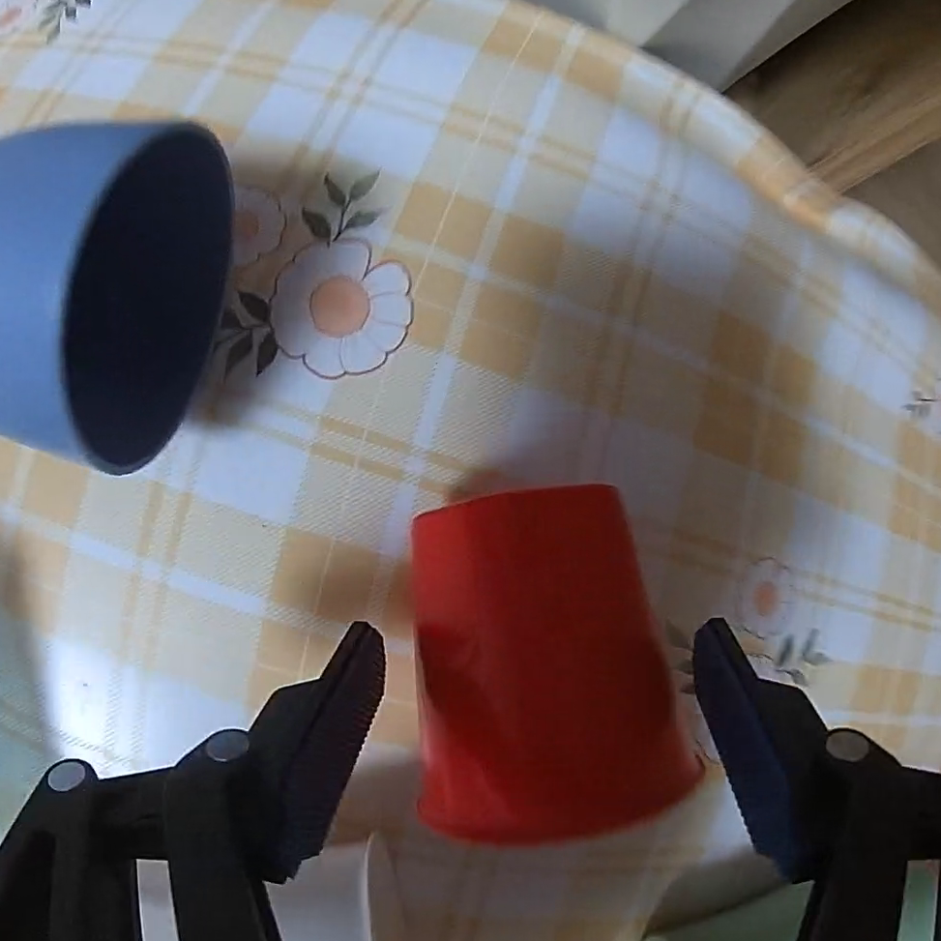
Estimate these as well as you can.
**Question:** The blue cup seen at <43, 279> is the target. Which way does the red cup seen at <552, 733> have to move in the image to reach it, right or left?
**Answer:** Left.

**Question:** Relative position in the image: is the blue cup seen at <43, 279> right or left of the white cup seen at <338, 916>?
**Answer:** Left.

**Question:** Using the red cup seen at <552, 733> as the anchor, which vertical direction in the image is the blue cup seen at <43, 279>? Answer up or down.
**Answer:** Up.

